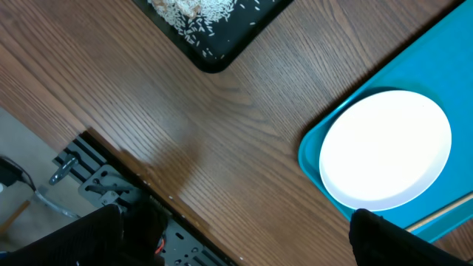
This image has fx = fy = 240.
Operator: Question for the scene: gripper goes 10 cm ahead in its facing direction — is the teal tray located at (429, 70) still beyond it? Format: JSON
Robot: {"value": true}
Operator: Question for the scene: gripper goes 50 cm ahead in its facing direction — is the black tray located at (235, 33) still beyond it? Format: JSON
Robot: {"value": false}
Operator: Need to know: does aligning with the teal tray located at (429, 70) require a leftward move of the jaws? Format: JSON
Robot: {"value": false}
